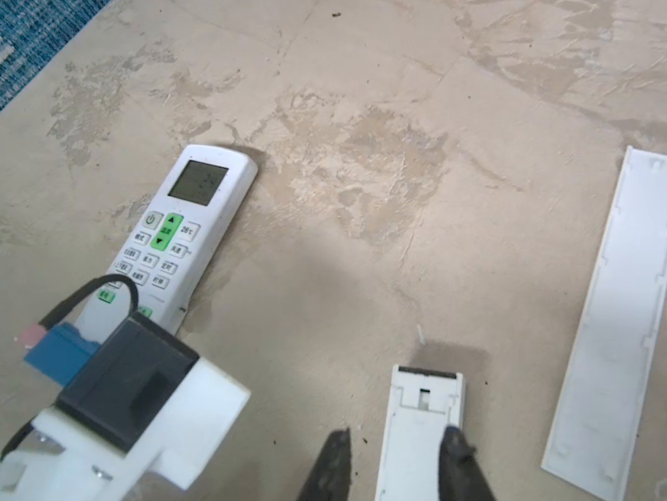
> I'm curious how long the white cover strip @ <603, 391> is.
approx. 14.9 cm
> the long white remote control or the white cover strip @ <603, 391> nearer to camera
the white cover strip
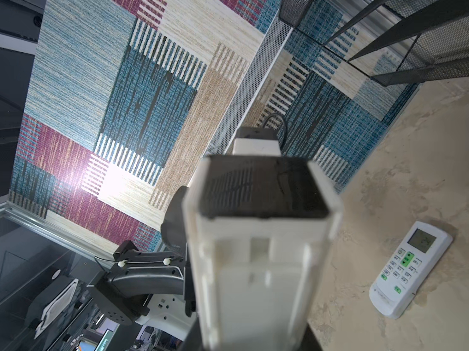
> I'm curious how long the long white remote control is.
approx. 14.7 cm
